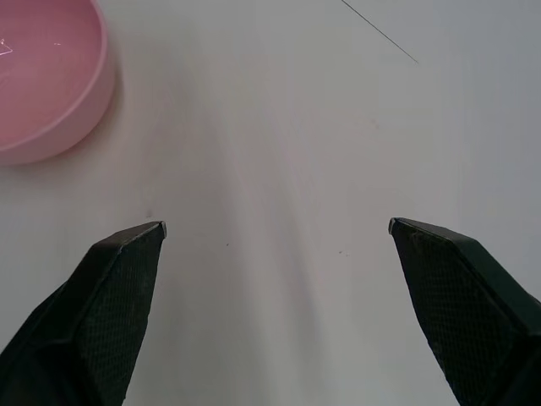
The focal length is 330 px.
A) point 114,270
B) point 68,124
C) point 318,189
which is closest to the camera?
point 114,270

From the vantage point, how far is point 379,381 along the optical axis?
20.7cm

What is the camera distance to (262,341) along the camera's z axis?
21.5 centimetres

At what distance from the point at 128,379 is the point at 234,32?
0.258 meters

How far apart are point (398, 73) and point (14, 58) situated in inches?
11.12

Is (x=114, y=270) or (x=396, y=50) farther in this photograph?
(x=396, y=50)

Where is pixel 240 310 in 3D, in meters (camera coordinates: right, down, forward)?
(-0.017, 0.071, 0.219)

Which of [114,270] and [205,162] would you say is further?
[205,162]

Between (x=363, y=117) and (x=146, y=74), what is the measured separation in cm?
16.9

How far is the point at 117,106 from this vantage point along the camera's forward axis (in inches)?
9.73

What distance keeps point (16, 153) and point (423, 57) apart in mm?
292

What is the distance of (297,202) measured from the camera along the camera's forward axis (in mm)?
235

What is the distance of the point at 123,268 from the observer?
0.073 m

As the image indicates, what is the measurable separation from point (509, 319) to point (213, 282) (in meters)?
0.184

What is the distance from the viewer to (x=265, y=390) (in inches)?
8.20

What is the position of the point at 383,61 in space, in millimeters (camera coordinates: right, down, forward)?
(94, -113, 265)

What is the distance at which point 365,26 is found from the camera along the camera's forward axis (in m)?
0.272

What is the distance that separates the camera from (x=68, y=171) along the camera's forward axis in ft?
0.765

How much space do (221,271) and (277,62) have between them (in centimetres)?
16.4

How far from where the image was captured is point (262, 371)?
211 mm

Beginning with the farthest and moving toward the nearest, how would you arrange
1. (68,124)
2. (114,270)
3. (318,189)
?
(318,189) > (68,124) > (114,270)

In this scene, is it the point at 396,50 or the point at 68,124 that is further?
the point at 396,50

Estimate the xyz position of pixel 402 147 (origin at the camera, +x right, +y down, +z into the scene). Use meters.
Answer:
(0.102, -0.041, 0.248)
